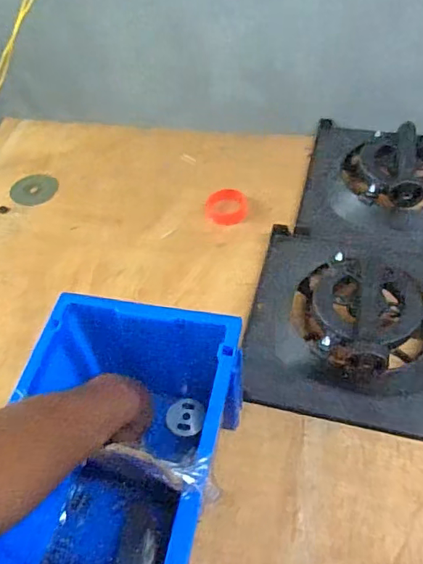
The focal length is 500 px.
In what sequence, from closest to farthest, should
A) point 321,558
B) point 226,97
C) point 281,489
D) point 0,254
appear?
point 321,558 → point 281,489 → point 0,254 → point 226,97

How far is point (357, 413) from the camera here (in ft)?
1.99

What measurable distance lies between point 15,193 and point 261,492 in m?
0.69

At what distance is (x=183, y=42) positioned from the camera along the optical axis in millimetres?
912

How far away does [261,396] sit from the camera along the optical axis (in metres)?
0.64

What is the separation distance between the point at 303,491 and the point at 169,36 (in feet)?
2.54

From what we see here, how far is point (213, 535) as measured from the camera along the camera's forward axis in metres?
0.53

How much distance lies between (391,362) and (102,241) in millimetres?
492

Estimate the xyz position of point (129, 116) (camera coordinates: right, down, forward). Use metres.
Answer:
(-0.167, -0.332, 1.033)

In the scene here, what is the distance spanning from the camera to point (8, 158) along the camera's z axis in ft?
3.21

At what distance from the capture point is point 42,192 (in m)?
0.92

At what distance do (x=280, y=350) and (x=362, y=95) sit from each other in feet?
1.72

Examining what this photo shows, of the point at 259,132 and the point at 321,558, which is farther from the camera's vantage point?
the point at 259,132

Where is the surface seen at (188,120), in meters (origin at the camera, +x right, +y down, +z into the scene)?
(-0.047, -0.317, 1.013)

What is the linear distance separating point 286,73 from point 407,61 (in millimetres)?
201

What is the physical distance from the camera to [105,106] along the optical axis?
102.6cm

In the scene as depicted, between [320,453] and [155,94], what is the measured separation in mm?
735

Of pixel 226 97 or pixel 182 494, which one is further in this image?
pixel 226 97

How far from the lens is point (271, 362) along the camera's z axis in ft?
2.12

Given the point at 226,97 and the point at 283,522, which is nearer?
the point at 283,522

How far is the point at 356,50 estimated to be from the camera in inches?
34.47

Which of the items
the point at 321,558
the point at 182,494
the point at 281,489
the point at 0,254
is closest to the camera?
the point at 182,494

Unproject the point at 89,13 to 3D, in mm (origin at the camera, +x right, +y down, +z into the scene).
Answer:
(-215, -467, 901)
